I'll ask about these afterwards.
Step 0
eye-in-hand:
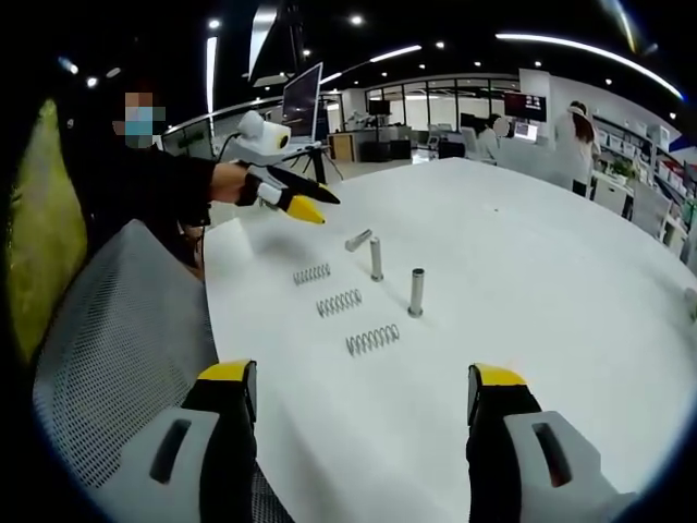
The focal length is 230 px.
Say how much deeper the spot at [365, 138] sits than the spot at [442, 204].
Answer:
Approximately 399.2 cm.
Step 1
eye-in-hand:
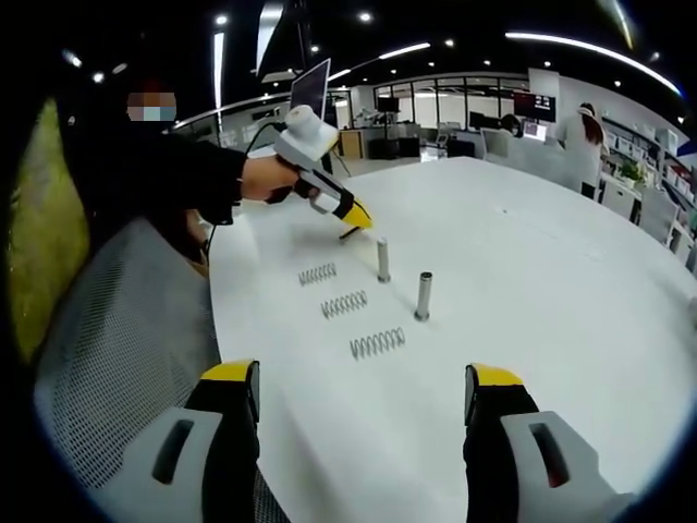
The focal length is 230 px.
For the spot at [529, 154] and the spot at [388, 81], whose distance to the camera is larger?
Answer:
That's the spot at [388, 81].
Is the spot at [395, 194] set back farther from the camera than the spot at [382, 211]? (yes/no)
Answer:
yes
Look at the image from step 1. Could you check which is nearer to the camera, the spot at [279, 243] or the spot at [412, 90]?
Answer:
The spot at [279, 243], I think.
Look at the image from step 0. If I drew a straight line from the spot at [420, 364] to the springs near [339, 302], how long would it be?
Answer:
Estimated: 12.4 cm.
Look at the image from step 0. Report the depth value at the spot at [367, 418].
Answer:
Approximately 15.8 cm.
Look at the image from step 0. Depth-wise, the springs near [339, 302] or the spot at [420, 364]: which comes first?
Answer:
Looks like the spot at [420, 364].
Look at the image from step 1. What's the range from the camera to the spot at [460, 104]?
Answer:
Around 434.2 cm.
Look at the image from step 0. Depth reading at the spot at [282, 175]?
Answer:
Estimated at 33.6 cm.
